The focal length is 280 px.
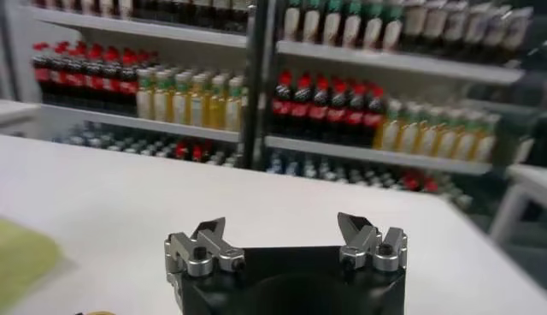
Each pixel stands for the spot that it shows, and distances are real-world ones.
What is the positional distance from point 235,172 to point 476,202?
1083 mm

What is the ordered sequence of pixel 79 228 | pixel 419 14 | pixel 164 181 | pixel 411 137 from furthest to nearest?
pixel 411 137, pixel 419 14, pixel 164 181, pixel 79 228

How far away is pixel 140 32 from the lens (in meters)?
1.056

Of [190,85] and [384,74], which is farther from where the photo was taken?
[384,74]

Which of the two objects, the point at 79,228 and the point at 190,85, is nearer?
the point at 79,228

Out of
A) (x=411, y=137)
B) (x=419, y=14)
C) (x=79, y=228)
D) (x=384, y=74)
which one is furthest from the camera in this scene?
(x=384, y=74)

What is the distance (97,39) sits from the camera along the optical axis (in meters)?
1.375

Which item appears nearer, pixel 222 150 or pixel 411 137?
pixel 411 137

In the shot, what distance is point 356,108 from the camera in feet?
3.549

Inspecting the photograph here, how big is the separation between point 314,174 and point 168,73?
2.361ft

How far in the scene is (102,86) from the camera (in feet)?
3.693

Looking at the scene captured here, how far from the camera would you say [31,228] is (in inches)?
14.80

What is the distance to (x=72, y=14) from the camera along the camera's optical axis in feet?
3.449

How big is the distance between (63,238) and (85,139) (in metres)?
1.083

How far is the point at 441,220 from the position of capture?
1.769ft

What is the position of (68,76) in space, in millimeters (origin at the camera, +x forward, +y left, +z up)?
(1121, 830, 335)

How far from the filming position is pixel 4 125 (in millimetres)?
845

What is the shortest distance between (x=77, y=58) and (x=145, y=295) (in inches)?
46.18

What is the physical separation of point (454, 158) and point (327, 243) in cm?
92.6

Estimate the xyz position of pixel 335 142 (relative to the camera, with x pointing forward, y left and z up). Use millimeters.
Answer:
(1135, -235, 73)

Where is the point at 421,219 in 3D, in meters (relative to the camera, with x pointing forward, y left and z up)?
(0.533, -0.274, -0.111)

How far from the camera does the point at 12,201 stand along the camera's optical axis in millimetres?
427

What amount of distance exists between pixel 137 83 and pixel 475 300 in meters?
1.217
